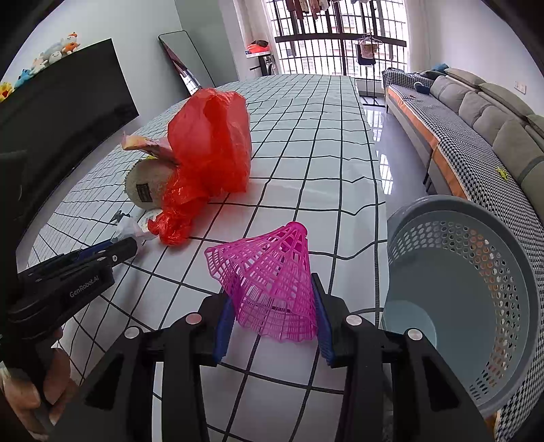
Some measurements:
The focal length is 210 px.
Question: the depth at pixel (x=403, y=120) (cm)?
Answer: Maybe 144.4 centimeters.

Question: State how much farther from the camera pixel (x=317, y=64) is than pixel (x=353, y=130). In cm, please.
Answer: Depth difference is 244.9 centimeters.

Question: Is it more than 10 centimeters from the camera to pixel (x=173, y=161)? Write 1 for yes and 0 for no.
Answer: 1

